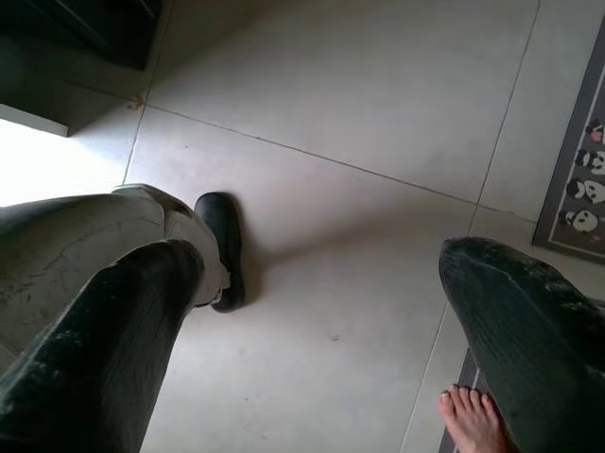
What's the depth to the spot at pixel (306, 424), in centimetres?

65.7

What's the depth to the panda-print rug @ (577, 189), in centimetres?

60.7

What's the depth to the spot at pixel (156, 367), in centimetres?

7.9

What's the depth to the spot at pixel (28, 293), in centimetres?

13.1

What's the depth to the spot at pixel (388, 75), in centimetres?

60.5

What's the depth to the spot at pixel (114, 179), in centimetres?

62.8

